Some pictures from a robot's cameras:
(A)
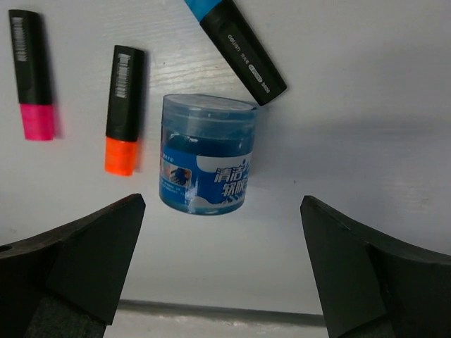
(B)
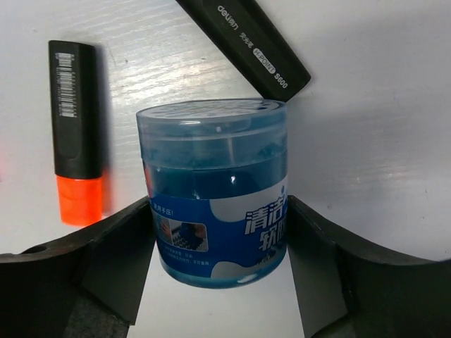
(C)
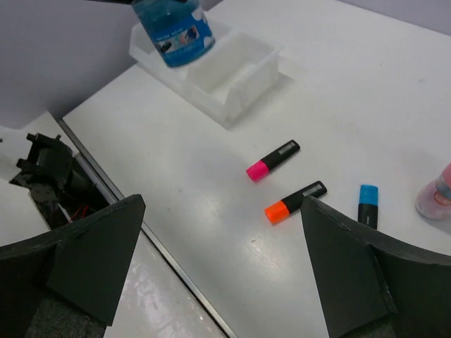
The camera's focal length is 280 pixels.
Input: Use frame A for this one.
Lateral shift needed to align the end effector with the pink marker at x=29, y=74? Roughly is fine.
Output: left by 0.16 metres
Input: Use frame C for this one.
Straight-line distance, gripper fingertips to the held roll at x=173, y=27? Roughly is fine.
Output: 0.19 metres
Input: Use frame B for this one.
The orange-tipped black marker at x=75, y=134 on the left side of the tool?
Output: yes
